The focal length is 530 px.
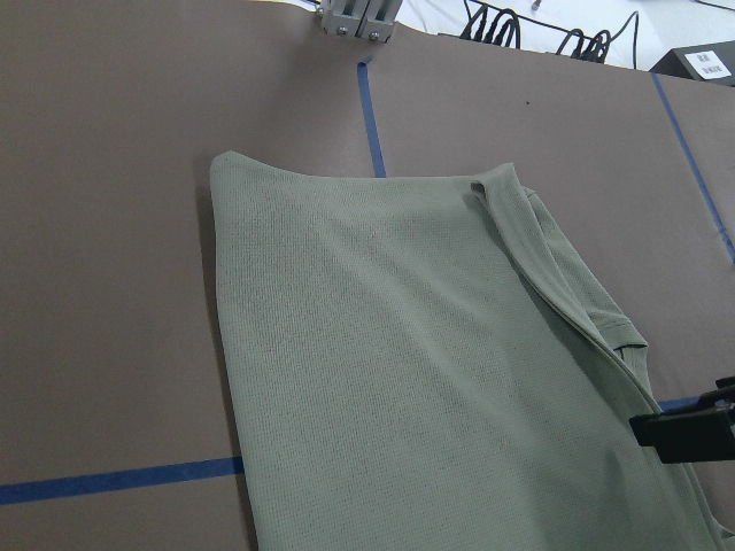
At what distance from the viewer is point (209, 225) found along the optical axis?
0.384 m

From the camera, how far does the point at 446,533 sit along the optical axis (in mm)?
346

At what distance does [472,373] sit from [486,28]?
48.4 centimetres

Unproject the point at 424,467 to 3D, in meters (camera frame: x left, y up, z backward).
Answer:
(-0.038, -0.127, -0.358)

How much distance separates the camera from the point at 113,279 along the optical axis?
345 mm

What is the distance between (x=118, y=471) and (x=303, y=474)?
0.106 meters

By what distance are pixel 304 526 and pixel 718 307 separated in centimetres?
45.5

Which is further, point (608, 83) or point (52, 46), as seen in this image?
point (608, 83)

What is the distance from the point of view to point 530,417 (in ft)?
1.315

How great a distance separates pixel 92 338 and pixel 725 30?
1197mm

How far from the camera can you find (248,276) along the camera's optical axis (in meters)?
0.374

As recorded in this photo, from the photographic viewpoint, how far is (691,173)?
1.993 ft

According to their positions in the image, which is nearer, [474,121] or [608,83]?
[474,121]

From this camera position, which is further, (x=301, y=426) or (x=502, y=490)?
(x=502, y=490)

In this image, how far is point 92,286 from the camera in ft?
1.112

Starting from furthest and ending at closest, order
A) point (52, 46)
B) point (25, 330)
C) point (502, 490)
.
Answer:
point (52, 46) > point (502, 490) > point (25, 330)

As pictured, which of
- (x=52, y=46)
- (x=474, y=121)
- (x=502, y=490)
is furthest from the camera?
(x=474, y=121)

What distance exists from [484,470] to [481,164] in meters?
0.275

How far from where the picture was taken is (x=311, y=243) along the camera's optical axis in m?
0.403

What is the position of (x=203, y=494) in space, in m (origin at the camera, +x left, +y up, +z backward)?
(0.096, -0.126, -0.311)

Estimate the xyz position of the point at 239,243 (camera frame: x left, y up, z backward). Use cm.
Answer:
(9.2, 2.5, -38.2)

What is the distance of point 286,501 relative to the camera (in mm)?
320

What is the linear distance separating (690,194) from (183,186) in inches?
20.99
